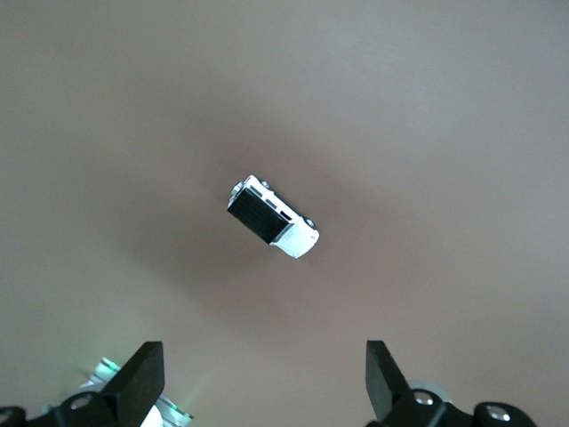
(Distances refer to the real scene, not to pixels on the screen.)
Prompt: How distant is the spot at pixel 134,197 from the spot at pixel 212,148?
Response: Roughly 12.1cm.

Prompt: Depth of the spot at pixel 80,215 from the viewer?
Response: Roughly 43.4cm.

Prompt: How much is the distance from the spot at pixel 80,215 to the spot at pixel 134,73?
Response: Roughly 19.5cm.

Prompt: depth from camera for the spot at pixel 60,220
Response: Roughly 43.9cm.

Prompt: Kindly provide the distance between the spot at pixel 422,251 and the spot at pixel 191,382.
Response: Roughly 39.2cm.

Prompt: The spot at pixel 134,73 vs the spot at pixel 134,197: is the first one farther from the camera? Yes or no?
Response: No.

Prompt: Who's farther from the camera here, the spot at pixel 422,251 or the spot at pixel 191,382?
Response: The spot at pixel 191,382.

